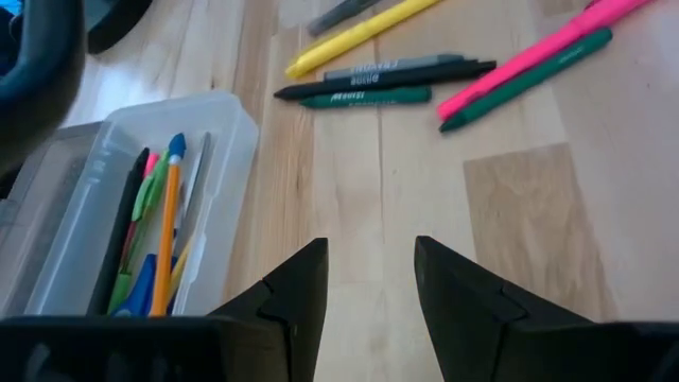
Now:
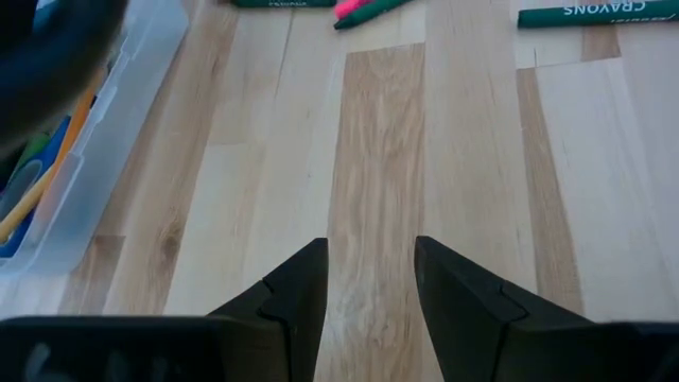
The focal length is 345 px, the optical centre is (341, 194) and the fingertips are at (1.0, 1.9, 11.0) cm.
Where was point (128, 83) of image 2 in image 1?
[215, 224]
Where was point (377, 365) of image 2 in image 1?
out of view
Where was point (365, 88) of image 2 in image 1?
[501, 208]
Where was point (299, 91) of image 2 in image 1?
[413, 214]
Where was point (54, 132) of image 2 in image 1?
[139, 271]
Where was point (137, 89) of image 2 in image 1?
[222, 226]
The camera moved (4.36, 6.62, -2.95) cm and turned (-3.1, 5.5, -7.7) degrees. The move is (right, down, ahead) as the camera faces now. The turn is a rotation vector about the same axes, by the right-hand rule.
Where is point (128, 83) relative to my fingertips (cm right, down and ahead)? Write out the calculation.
Same point in image 1: (215, 224)
Lens distortion: small
Corrected for the turn = (215, 224) rotated by (3.1, -5.5, 7.7) degrees = (175, 186)
Parallax in y = 186 - 83 = 103 px
Pixels from centre = 186 - 194 = -8 px
Depth = (focal length * move down - pixels from centre * move ahead) / parallax = (345 * 6.62 - (-8) * (-2.95)) / 103 = (2283.9 - 23.6) / 103 = 2260.3 / 103 = 21.9 cm
Right of the camera ≈ -13.7 cm
Down from the camera ≈ -7.1 cm
From the fingertips = (right, down, depth) - fingertips = (-13.7, -7.1, 21.9) - (1.0, 1.9, 11.0) = (-14.7, -9.0, 10.9) cm
Between the fingers? no
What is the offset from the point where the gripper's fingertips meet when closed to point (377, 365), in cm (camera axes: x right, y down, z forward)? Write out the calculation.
Same point in image 1: out of view, so can't triangulate
Depth ≈ 14.1 cm
Right of the camera = (x - centre x) * depth / focal length = (377 - 341) * 14.1 / 345 = 1.5 cm
Down from the camera = (y - centre y) * depth / focal length = (365 - 194) * 14.1 / 345 = 7.0 cm
From the fingertips = (right, down, depth) - fingertips = (1.5, 7.0, 14.1) - (1.0, 1.9, 11.0) = (0.5, 5.1, 3.1) cm
Between the fingers? no
